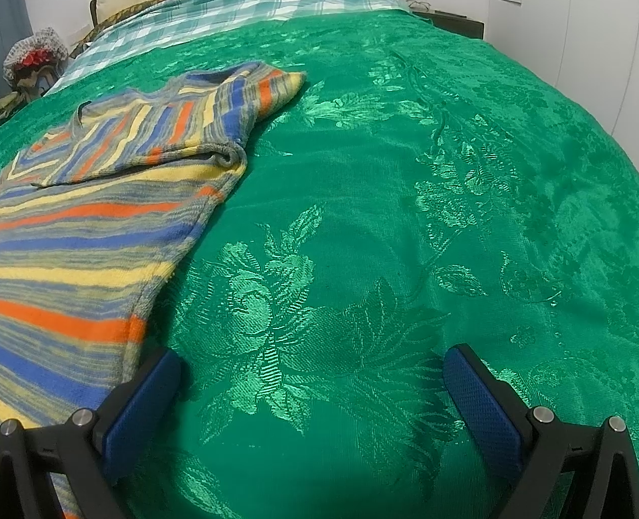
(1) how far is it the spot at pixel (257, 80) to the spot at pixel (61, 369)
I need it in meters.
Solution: 0.263
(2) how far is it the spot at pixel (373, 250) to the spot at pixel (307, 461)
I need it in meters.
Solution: 0.080
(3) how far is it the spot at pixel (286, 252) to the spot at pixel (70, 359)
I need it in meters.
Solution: 0.106
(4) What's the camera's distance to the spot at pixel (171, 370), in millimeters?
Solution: 90
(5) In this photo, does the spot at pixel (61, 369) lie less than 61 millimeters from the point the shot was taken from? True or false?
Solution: False.
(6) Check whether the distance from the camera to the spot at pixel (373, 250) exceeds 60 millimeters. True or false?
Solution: True.
